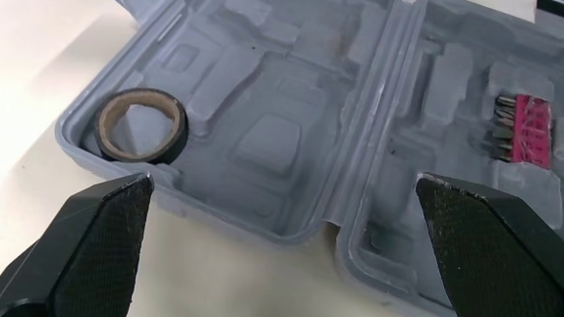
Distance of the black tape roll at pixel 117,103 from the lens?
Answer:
184 mm
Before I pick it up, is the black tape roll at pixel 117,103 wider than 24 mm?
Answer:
yep
